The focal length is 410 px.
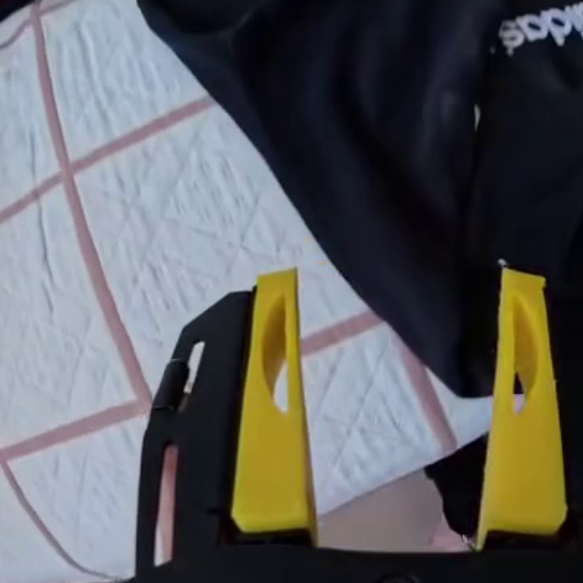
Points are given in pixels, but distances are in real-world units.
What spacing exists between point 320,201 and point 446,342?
95mm

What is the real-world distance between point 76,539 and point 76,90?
1.075ft

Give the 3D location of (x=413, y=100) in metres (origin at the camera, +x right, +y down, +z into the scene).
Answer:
(0.063, -0.104, 0.201)

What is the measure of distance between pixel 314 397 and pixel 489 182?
152 mm

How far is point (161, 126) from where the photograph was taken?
247mm

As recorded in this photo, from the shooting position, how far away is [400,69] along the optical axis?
8.00 inches

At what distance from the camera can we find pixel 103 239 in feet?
0.823

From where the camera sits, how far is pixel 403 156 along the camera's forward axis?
0.201 metres

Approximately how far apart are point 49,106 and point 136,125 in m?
0.088

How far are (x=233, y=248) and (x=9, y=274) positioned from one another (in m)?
0.177

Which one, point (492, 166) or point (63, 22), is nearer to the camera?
point (492, 166)

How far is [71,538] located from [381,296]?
0.298 metres

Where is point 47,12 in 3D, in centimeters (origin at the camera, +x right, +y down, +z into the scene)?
(-21.8, -22.6, 27.2)

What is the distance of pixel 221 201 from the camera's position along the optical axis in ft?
0.781

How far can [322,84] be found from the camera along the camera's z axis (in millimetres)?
208

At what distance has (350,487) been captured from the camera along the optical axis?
0.228 meters

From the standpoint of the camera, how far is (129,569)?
0.855ft

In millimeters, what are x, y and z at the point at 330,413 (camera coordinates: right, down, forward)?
(21, 69, 228)

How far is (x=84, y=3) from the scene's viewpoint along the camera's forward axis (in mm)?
266
